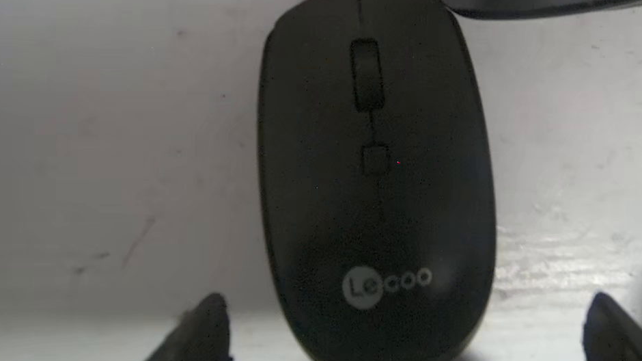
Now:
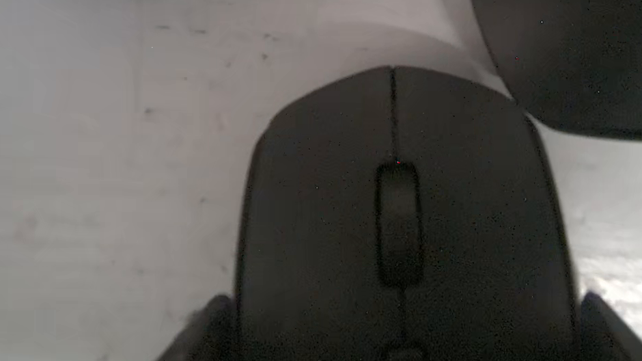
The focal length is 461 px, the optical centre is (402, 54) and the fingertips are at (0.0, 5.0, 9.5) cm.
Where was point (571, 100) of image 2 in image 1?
out of view
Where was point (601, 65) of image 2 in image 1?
out of view
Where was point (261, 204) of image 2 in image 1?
[273, 70]
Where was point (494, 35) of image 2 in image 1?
out of view
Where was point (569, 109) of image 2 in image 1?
out of view
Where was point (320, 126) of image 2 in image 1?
[309, 21]
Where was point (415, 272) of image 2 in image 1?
[380, 102]
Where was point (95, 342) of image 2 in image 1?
[145, 208]
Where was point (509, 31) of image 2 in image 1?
out of view
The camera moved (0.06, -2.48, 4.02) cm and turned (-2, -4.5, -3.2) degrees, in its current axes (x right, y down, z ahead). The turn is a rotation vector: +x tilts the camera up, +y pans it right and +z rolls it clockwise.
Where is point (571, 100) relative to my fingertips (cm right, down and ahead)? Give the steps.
Same point in image 1: out of view, so can't triangulate
Depth ≈ 7.8 cm
Right of the camera = (x - centre x) × depth / focal length = (571 - 402) × 7.8 / 461 = 2.9 cm
Down from the camera = (y - centre y) × depth / focal length = (100 - 54) × 7.8 / 461 = 0.8 cm
Offset = (right, down, depth) - fingertips = (2.9, 0.8, 7.8) - (0.0, 5.0, 9.5) = (2.9, -4.2, -1.7) cm
Would the fingertips close on that exact spot? no
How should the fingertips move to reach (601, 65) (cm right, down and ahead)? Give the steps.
Same point in image 1: out of view, so can't triangulate
Depth ≈ 7.5 cm
Right of the camera = (x - centre x) × depth / focal length = (601 - 402) × 7.5 / 461 = 3.2 cm
Down from the camera = (y - centre y) × depth / focal length = (65 - 54) × 7.5 / 461 = 0.2 cm
Offset = (right, down, depth) - fingertips = (3.2, 0.2, 7.5) - (0.0, 5.0, 9.5) = (3.2, -4.8, -2.0) cm
Would the fingertips close on that exact spot? no
